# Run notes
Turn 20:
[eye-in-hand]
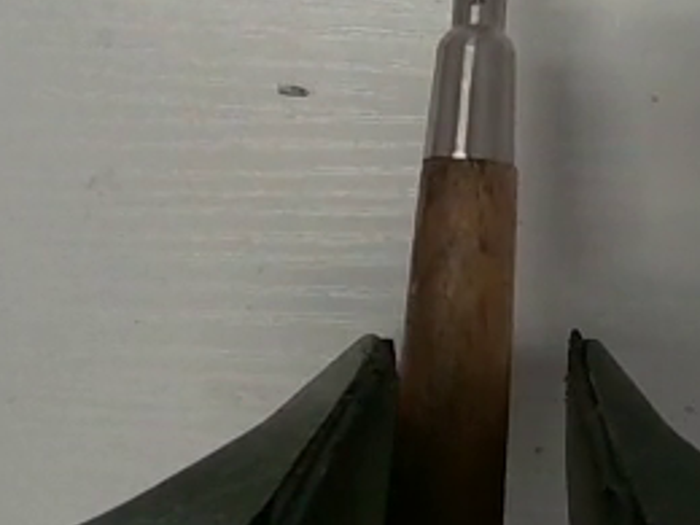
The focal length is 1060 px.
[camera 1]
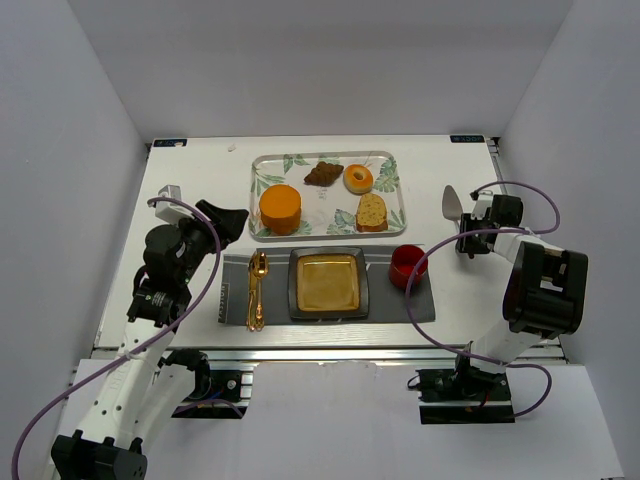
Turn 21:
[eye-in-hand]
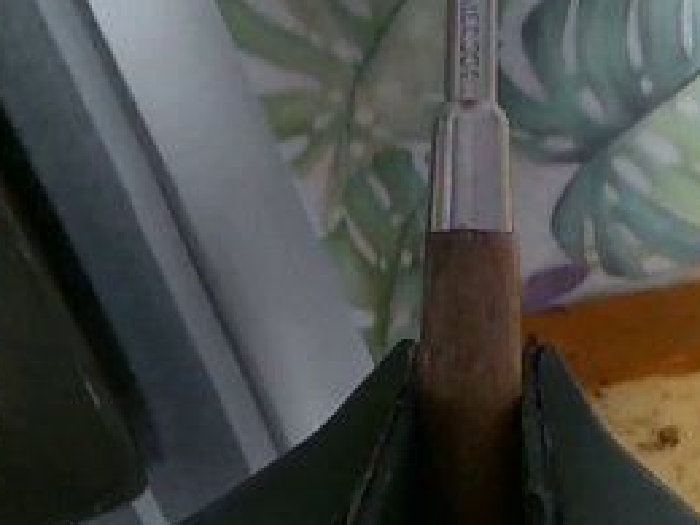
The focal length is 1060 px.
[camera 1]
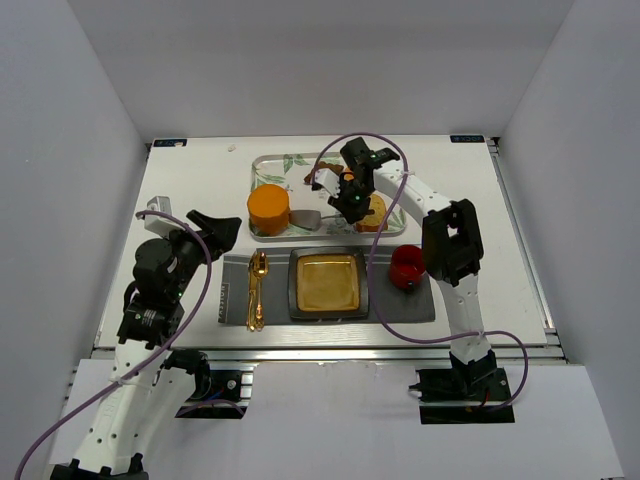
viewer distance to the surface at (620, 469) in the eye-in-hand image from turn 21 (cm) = 9.5
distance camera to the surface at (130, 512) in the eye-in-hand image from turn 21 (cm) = 22.6
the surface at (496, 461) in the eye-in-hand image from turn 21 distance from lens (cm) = 11.4
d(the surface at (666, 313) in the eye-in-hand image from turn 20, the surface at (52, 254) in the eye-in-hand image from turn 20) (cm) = 9.3
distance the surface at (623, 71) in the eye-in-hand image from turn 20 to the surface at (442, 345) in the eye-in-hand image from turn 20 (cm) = 5.1
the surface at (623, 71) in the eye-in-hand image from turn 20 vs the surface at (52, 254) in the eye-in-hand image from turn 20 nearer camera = surface at (623, 71) in the eye-in-hand image from turn 20
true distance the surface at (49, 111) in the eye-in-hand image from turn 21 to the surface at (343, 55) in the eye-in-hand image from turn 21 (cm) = 4.8
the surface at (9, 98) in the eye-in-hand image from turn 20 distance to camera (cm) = 16.3
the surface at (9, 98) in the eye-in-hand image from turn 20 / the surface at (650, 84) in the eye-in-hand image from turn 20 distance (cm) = 9.3
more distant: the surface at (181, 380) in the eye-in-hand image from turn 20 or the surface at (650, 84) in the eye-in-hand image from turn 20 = surface at (181, 380) in the eye-in-hand image from turn 20
